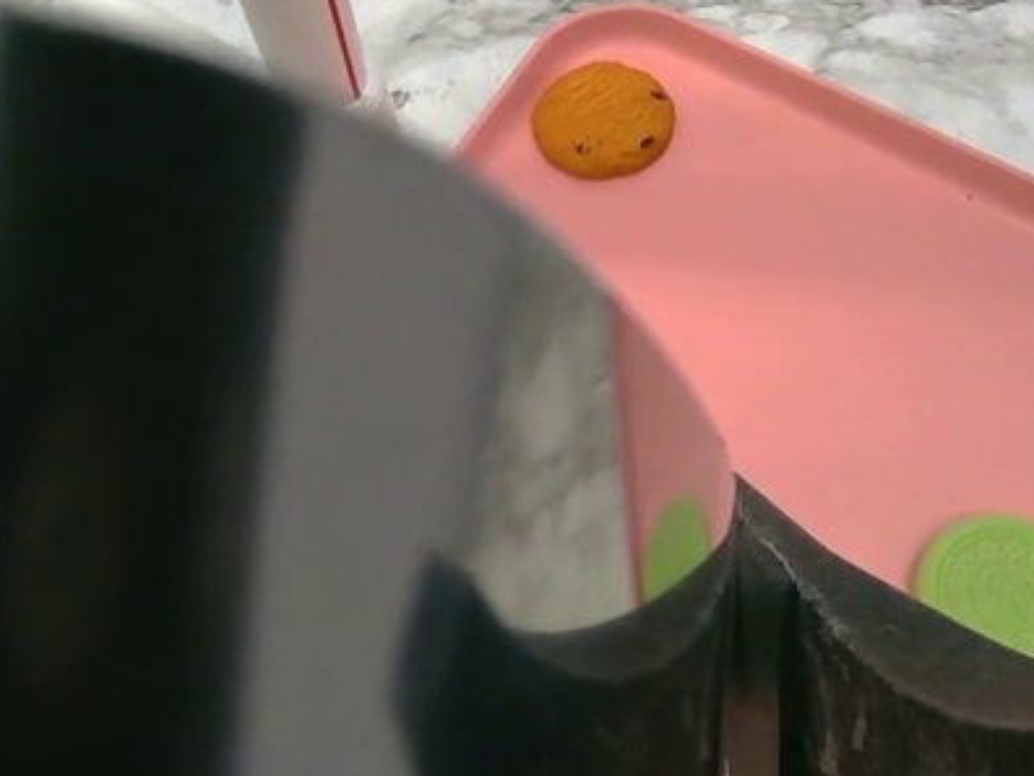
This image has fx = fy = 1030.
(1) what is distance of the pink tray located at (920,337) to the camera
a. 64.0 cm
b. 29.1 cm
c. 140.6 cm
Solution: b
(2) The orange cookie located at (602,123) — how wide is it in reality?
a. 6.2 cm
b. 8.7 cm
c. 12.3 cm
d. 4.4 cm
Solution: d
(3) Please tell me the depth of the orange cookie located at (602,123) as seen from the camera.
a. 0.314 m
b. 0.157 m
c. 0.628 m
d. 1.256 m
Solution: a
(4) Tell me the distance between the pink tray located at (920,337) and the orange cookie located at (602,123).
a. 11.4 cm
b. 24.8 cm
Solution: a
